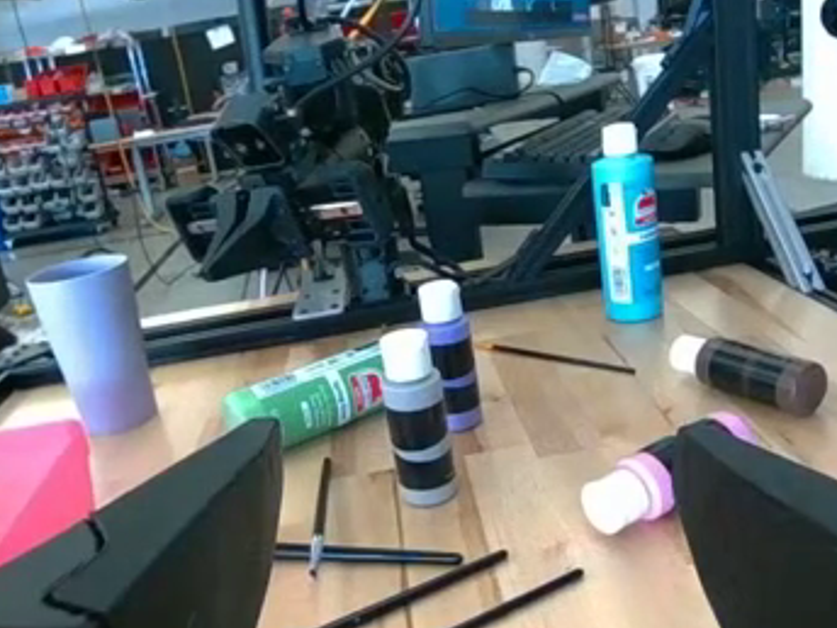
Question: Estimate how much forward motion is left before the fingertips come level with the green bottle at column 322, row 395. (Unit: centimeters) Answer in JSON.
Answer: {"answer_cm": 37.9}

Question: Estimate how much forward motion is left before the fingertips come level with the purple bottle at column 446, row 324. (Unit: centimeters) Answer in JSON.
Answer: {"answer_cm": 36.3}

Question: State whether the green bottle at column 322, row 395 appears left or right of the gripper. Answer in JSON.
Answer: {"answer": "left"}

